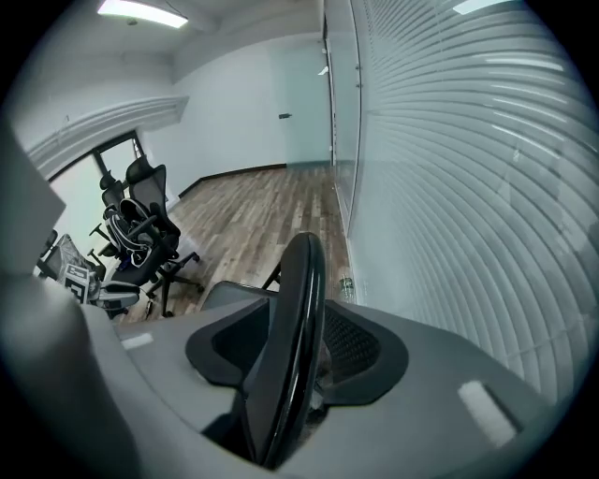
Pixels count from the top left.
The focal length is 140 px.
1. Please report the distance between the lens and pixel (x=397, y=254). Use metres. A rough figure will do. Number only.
0.38
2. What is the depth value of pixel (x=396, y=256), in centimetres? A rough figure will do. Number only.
38
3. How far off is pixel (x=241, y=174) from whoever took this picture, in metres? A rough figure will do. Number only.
2.54
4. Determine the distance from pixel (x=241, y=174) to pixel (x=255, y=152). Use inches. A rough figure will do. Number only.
21
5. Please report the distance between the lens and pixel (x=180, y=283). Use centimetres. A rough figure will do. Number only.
93
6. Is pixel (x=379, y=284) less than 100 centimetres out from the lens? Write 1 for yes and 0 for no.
1
